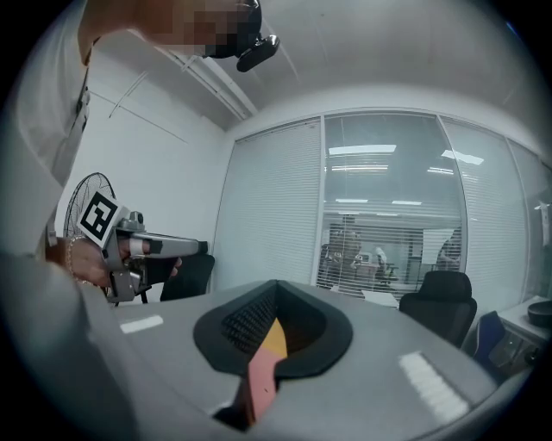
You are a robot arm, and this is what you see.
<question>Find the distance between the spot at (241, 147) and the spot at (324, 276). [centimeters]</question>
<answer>158.5 cm</answer>
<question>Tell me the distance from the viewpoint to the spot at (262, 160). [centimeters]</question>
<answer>122.7 cm</answer>
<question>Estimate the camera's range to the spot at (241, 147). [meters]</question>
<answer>1.433 m</answer>
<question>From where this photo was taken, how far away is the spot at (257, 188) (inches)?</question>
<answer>46.9 in</answer>
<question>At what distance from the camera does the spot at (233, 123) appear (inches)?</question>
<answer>64.4 in</answer>
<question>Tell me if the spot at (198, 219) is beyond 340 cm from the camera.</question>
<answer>nope</answer>
